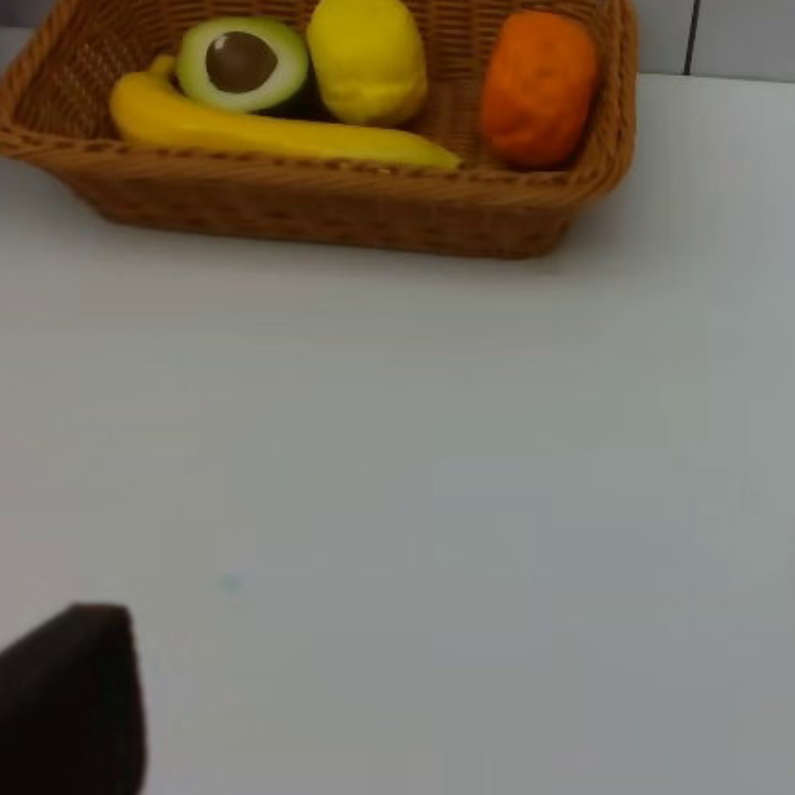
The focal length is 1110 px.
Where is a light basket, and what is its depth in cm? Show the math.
Position in the image: (332, 222)
Edge pixels: (6, 73), (635, 124)
Size in the image = sqrt((635 - 6)^2 + (124 - 73)^2) = 631 px
True size: about 29.4 cm
Depth = focal length * true size / size in the image = 1110 * 29.4 / 631 = 51.7 cm
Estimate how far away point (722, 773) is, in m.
0.383
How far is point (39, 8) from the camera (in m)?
0.665
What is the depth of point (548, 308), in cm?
53.7
